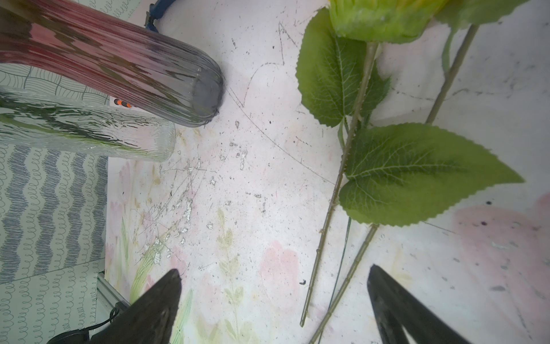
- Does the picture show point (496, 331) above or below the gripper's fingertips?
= below
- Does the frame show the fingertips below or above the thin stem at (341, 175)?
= below
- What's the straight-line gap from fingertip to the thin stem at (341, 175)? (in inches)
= 3.9
